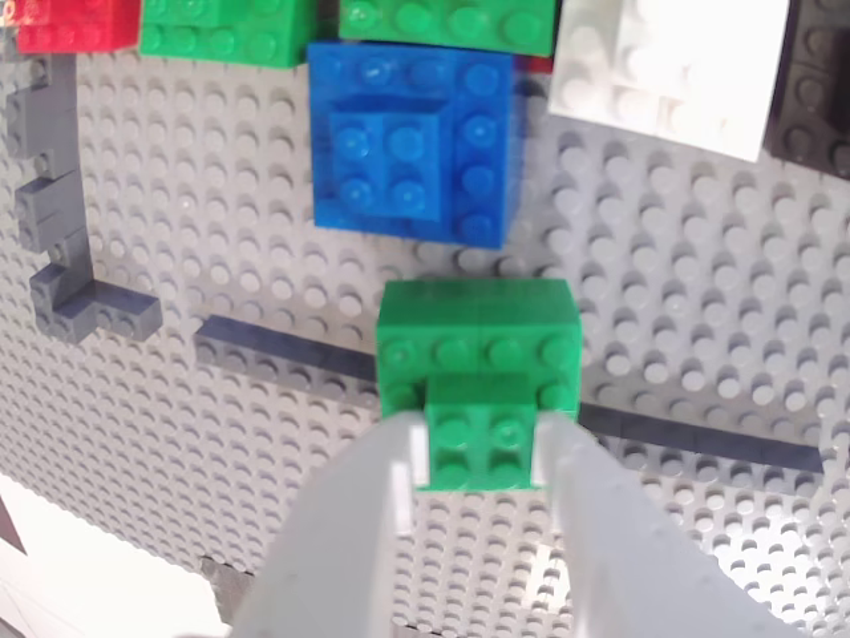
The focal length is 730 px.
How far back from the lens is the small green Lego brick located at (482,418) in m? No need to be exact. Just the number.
0.11
